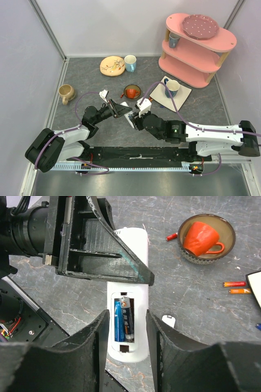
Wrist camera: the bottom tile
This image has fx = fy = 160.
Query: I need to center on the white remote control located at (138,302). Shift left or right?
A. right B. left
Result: A.
